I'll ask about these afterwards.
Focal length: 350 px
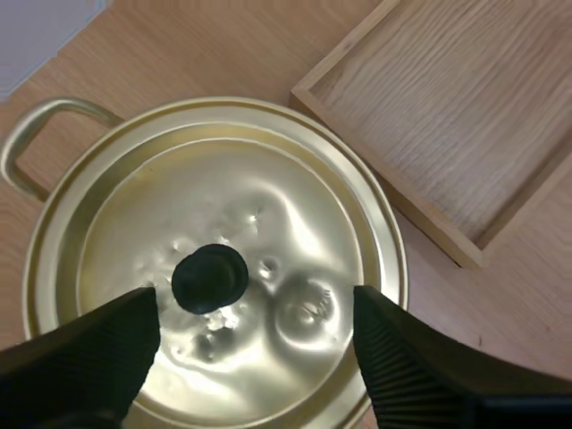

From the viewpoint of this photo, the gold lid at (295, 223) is 15.9 cm away.
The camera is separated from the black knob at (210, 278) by 12.9 cm.
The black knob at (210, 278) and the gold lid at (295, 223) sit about 4.8 cm from each other.
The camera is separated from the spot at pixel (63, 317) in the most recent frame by 15.3 cm.
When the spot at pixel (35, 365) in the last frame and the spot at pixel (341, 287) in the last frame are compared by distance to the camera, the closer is the spot at pixel (35, 365) in the last frame.
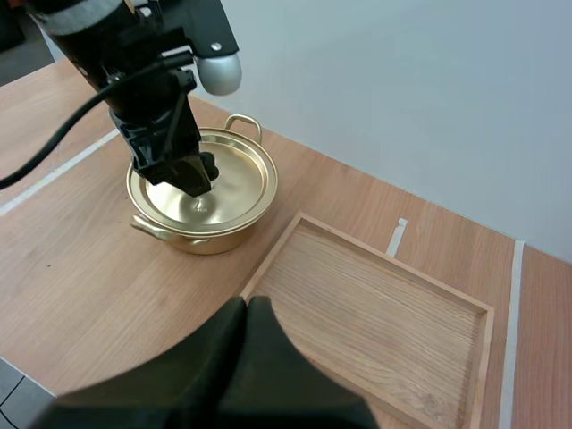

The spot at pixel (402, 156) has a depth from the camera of 49.2 cm.
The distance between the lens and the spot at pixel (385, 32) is 38.9 cm.
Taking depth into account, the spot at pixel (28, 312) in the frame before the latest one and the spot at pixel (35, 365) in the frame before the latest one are 10.8 cm apart.
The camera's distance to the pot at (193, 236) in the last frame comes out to 34.9 cm.
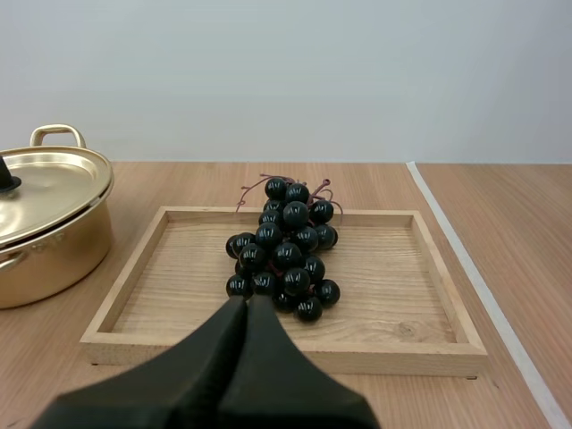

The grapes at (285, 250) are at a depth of 25.0 cm.
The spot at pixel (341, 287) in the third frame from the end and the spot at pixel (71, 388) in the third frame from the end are 10.8 cm apart.
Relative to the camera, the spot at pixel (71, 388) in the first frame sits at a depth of 7.5 cm.
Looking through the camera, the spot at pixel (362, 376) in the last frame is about 22.6 cm away.
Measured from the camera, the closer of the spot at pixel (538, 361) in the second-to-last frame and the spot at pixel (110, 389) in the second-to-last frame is the spot at pixel (110, 389) in the second-to-last frame.
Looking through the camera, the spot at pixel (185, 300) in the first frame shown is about 12.8 cm away.
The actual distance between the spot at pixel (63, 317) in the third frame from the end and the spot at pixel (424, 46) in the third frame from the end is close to 26.3 cm.
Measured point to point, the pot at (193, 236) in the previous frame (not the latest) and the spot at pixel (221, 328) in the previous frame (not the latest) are 27.4 cm apart.
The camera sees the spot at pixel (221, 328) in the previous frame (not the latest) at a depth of 8.7 cm.
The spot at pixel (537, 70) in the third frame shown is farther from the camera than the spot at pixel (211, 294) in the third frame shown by 12.4 cm.
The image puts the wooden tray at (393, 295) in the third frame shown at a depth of 27.3 cm.
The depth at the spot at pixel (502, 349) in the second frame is 39.2 cm.
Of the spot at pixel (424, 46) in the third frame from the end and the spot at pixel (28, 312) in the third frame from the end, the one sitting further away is the spot at pixel (424, 46) in the third frame from the end.
